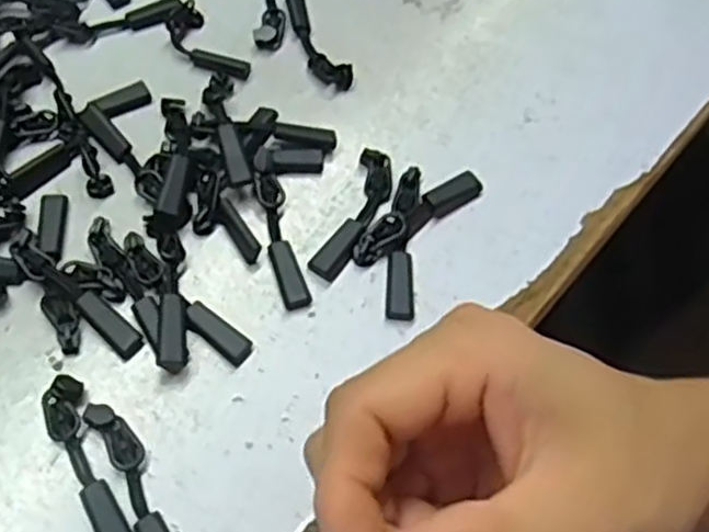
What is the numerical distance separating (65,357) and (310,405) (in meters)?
0.079

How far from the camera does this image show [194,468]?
234 millimetres

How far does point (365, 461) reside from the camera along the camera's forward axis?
0.186 metres

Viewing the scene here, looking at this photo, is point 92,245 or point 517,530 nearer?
point 517,530

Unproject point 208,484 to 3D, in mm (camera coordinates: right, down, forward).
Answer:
(-43, 64, 233)

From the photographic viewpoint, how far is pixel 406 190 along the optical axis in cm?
28.4

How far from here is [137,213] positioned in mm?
266

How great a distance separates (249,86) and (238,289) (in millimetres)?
88

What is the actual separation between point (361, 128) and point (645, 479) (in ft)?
0.536

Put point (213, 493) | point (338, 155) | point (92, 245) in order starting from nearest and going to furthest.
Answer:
point (213, 493) < point (92, 245) < point (338, 155)

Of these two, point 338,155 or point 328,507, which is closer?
point 328,507

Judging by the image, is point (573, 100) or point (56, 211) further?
point (573, 100)

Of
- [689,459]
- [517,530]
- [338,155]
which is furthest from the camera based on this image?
[338,155]

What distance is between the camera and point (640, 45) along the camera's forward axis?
34.2 cm

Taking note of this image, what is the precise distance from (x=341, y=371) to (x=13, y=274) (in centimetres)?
11.2

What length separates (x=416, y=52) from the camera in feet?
1.059

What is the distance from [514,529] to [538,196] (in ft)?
0.498

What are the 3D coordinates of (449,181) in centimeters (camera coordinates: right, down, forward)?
(3.5, -3.1, 29.0)

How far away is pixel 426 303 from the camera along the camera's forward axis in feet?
0.886

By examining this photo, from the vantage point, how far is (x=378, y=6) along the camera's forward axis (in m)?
0.331

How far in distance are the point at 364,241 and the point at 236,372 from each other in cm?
6.4

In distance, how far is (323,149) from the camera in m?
0.287

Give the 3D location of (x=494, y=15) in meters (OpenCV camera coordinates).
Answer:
(0.060, -0.108, 0.337)
